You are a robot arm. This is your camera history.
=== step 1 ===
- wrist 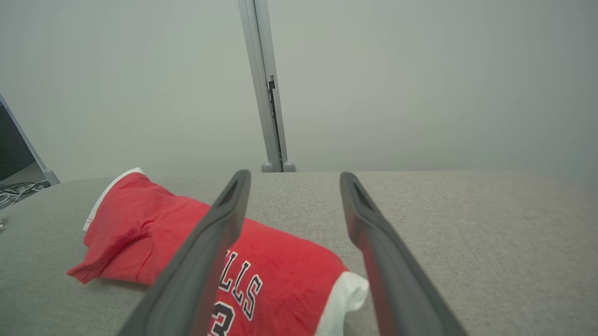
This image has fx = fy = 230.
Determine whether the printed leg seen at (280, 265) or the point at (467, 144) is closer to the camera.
The printed leg seen at (280, 265).
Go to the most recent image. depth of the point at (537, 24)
Roughly 442 mm.
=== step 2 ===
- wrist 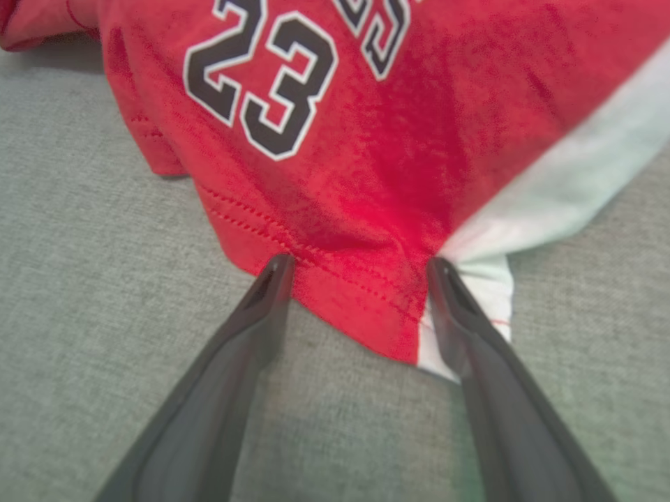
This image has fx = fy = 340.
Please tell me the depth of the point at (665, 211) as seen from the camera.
Roughly 89 mm.
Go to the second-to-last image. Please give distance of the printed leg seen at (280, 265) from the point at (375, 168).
Roughly 580 mm.
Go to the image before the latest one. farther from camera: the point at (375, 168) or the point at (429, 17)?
The point at (375, 168).
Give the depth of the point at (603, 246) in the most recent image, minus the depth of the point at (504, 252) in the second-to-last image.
-130 mm.
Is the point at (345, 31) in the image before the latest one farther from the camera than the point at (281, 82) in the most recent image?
Yep.
